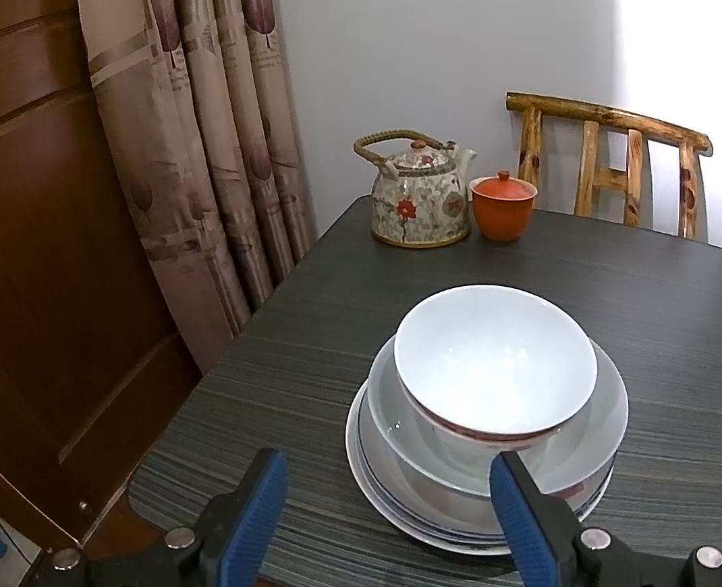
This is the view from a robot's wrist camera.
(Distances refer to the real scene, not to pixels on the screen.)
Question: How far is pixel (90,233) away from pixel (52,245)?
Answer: 89 mm

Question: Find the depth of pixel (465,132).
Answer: 782 mm

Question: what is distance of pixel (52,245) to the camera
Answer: 633 mm

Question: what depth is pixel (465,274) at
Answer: 464 mm

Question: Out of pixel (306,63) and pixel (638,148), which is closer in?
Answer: pixel (638,148)

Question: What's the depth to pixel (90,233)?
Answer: 706 mm

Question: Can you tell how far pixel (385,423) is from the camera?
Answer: 214 mm

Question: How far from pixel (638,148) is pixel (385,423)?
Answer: 716 mm

